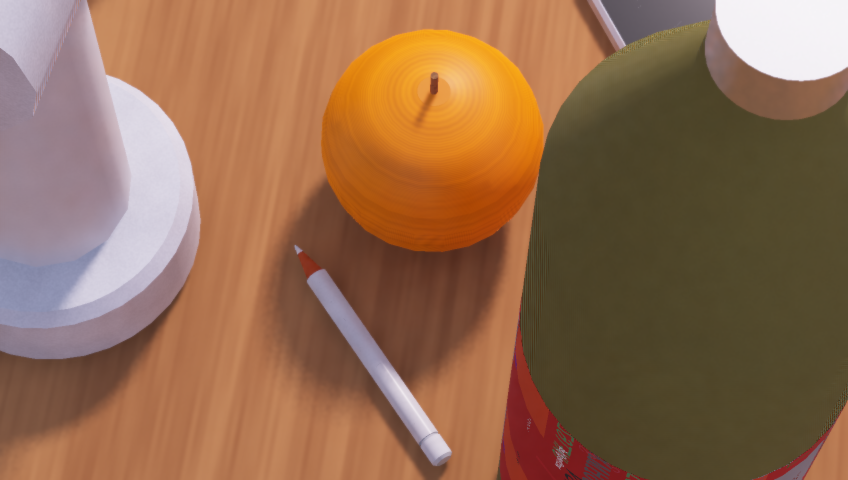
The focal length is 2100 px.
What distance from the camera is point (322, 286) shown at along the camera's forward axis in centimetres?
70.5

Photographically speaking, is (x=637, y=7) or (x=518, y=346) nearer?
(x=518, y=346)

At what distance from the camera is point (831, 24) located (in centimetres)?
39.9

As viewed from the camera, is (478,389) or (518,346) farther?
(478,389)

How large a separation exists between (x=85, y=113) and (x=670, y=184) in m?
0.24

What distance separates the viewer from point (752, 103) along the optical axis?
1.331 feet

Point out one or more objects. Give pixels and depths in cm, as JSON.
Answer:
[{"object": "pen", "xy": [375, 361], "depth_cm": 69.4}]

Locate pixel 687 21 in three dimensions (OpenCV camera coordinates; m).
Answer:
(0.094, -0.078, 0.749)

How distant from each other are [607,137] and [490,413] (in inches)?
10.22

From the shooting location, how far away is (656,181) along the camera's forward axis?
0.43 metres

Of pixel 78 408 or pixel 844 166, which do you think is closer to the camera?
pixel 844 166

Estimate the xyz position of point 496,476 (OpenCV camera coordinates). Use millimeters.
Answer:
(24, 77, 686)

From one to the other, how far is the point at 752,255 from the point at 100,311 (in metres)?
0.30

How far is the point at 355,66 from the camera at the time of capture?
0.69 m

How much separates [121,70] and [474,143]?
0.496 feet

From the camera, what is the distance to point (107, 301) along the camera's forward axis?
2.212 ft

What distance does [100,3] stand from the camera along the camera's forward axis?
0.76 meters

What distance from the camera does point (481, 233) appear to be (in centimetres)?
68.7
